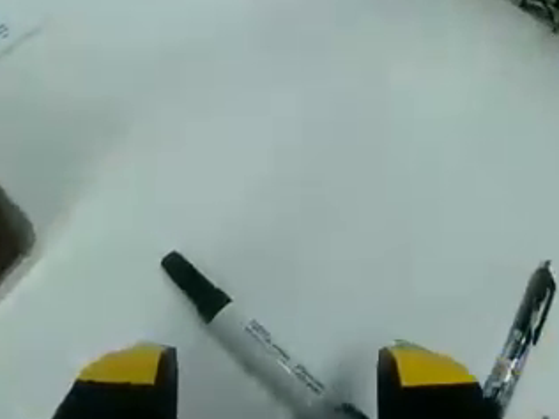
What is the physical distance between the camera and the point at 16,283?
0.465 feet

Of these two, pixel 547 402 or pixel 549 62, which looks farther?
pixel 549 62

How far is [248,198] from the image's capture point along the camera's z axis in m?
0.183

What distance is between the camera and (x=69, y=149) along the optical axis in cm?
18.2

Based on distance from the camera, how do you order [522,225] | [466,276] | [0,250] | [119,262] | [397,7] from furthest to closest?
[397,7]
[522,225]
[466,276]
[119,262]
[0,250]

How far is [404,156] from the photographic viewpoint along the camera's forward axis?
21.1cm

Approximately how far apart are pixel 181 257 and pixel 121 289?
31 millimetres

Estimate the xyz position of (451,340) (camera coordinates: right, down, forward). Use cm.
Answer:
(8.3, 6.5, 16.0)

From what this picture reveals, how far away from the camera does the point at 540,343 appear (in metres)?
0.161

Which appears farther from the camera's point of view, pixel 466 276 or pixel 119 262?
pixel 466 276

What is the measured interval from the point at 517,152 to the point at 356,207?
147mm

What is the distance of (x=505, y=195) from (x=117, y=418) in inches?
9.26

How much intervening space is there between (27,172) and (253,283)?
0.447 feet

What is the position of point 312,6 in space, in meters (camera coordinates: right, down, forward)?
(0.028, -0.171, 0.281)

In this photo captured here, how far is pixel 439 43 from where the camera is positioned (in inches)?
11.21

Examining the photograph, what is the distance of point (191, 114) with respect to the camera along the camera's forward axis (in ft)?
0.671

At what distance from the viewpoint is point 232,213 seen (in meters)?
0.178
